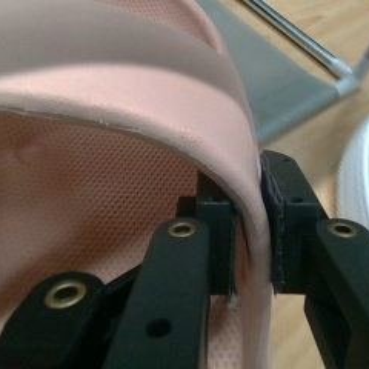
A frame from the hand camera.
Guess how far the pink slipper @ column 51, row 154 is from the lens. Answer in inches. Answer: Looking through the camera, the pink slipper @ column 51, row 154 is about 6.1 in away.
Which one is less deep in the scene, the point at column 25, row 97 or the point at column 42, row 265? Answer: The nearer to the camera, of the point at column 25, row 97 and the point at column 42, row 265, is the point at column 25, row 97.
Depth estimate for the point at column 317, row 188, please. Answer in inches. Answer: The picture puts the point at column 317, row 188 at a depth of 7.7 in.
I need the depth offset of the point at column 338, row 96 relative to the point at column 311, row 220, please. Answer in inches. Answer: Measured from the camera, the point at column 338, row 96 sits behind the point at column 311, row 220 by 6.2 in.
What's the distance from my viewpoint to the point at column 128, row 248, in inches? Answer: In camera coordinates, the point at column 128, row 248 has a depth of 5.7 in.
